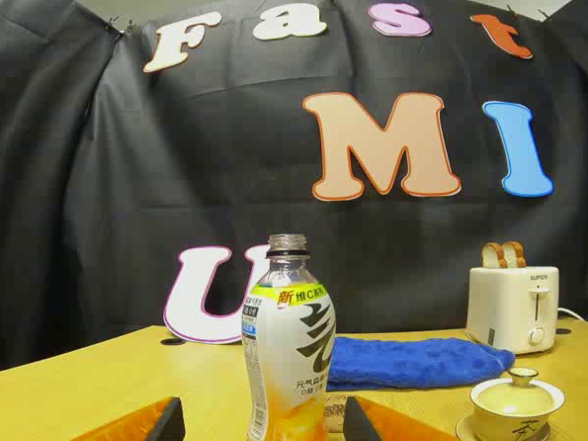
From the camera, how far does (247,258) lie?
2.411 feet

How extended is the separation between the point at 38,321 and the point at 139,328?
0.277 metres

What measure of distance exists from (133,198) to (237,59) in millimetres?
538

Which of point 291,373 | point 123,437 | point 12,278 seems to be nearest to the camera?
point 123,437

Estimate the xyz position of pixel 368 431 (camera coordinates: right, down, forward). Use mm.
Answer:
(32, 93, 97)

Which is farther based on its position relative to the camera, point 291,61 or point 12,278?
point 291,61

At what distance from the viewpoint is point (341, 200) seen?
0.689 metres

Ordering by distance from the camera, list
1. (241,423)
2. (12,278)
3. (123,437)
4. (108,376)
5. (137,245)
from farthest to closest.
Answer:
1. (137,245)
2. (12,278)
3. (108,376)
4. (241,423)
5. (123,437)

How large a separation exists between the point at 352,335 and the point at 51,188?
84.9 cm

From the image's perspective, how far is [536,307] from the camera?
0.369m

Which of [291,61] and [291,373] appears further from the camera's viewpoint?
[291,61]

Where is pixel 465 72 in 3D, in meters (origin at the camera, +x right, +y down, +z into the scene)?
(0.496, -0.502, 0.722)

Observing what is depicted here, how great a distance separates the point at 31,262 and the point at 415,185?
3.000ft

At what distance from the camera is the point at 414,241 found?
65.1cm

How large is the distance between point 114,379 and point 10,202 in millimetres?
564

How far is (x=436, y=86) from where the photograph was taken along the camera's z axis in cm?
70.4

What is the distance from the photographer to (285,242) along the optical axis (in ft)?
0.596

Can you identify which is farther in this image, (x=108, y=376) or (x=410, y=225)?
(x=410, y=225)

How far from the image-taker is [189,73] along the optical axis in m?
0.832

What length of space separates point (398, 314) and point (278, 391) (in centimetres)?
55.4

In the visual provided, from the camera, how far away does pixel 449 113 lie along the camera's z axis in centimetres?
69.1

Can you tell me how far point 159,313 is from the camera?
71.1cm

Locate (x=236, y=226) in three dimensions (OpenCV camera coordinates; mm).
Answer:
(-136, 16, 747)
